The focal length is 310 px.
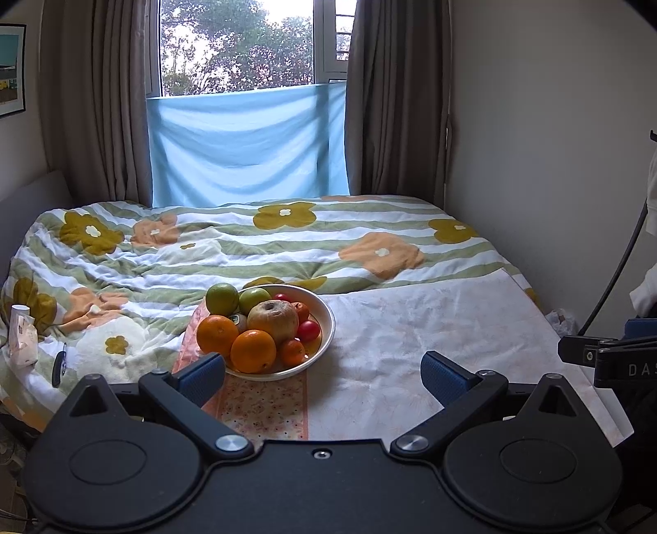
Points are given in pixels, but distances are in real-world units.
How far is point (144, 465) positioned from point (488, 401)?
9.2 cm

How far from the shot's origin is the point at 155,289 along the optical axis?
0.899 meters

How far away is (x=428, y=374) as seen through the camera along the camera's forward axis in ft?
0.415

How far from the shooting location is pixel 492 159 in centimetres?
113.2

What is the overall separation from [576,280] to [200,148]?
1.846m

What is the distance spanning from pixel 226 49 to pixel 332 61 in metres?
0.579

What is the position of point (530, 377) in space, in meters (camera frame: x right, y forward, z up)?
(0.321, 0.378, -0.141)

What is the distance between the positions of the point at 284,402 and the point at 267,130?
152.0 centimetres

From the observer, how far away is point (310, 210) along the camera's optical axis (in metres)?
1.285

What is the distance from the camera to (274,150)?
1563 millimetres

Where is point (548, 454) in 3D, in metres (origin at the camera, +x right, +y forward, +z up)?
(0.051, 0.047, -0.038)

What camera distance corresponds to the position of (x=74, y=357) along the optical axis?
0.601 metres

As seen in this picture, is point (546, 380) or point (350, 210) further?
point (350, 210)

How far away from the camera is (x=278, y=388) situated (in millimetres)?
388

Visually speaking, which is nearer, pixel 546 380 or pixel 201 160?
pixel 546 380

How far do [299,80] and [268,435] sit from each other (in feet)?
5.488

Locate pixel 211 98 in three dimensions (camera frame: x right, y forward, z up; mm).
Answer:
(-590, 1336, 1001)

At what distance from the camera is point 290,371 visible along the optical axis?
372mm

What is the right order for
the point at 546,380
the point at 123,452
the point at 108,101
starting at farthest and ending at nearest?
the point at 108,101, the point at 546,380, the point at 123,452

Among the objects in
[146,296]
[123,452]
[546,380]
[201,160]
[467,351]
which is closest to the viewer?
[123,452]

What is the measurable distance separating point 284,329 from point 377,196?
50.13 inches

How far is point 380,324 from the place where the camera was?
0.488 m
